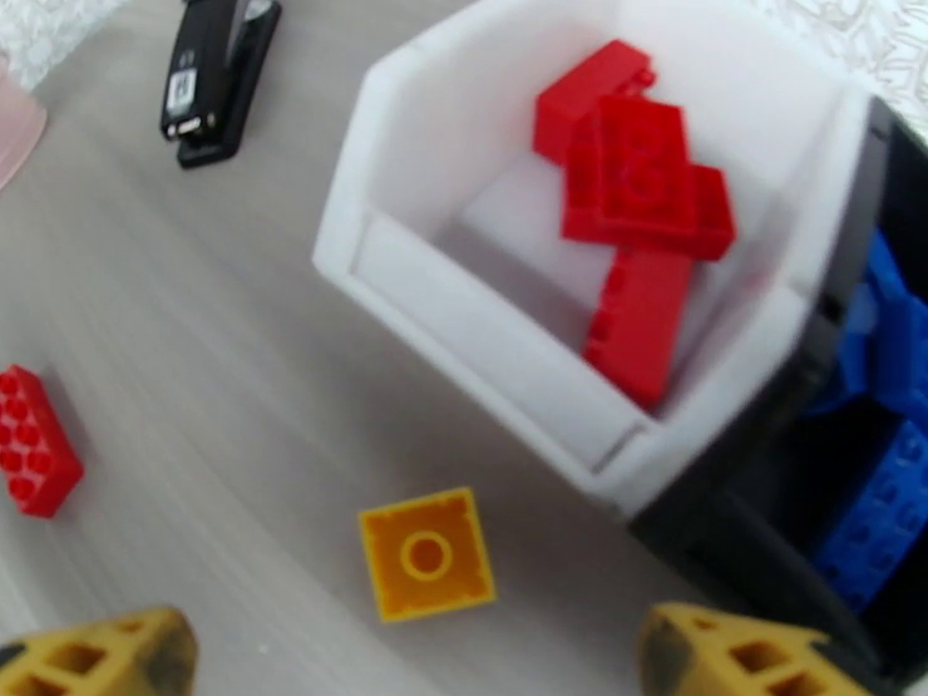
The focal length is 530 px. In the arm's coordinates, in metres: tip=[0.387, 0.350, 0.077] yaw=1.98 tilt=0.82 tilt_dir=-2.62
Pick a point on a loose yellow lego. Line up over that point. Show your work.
Loose yellow lego: at (427, 553)
Where the gripper would land: (455, 613)
Gap right in the picture ≈ -0.007 m
Gap up in the picture ≈ 0.019 m
Picture right, in the arm's axes = (cos(yaw), sin(yaw)) = (cos(1.98), sin(1.98)) = (-0.398, 0.917)
Picture up, in the arm's axes = (-sin(yaw), cos(yaw)) = (-0.917, -0.398)
Move = gap right × picture right + gap up × picture up = -0.007 × (-0.398, 0.917) + 0.019 × (-0.917, -0.398) = (-0.015, -0.014) m
Goal = tip + move = (0.387, 0.350) + (-0.015, -0.014) = (0.372, 0.336) m
Length of the move = √((-0.015)² + (-0.014)²) = 0.021 m
Already lined up (within 0.02 m)? 0.021 ≥ 0.02, so no
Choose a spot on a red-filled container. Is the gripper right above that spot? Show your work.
Red-filled container: at (452, 295)
Where the gripper would land: (455, 613)
Gap right in the picture ≈ 0.004 m
Gap up in the picture ≈ 0.083 m
Picture right, in the arm's axes = (cos(yaw), sin(yaw)) = (cos(1.98), sin(1.98)) = (-0.398, 0.917)
Picture up, in the arm's axes = (-sin(yaw), cos(yaw)) = (-0.917, -0.398)
Move = gap right × picture right + gap up × picture up = 0.004 × (-0.398, 0.917) + 0.083 × (-0.917, -0.398) = (-0.078, -0.029) m
Goal = tip + move = (0.387, 0.350) + (-0.078, -0.029) = (0.309, 0.321) m
Length of the move = √((-0.078)² + (-0.029)²) = 0.083 m
Lined up (within 0.02 m)? 0.083 ≥ 0.02, so no
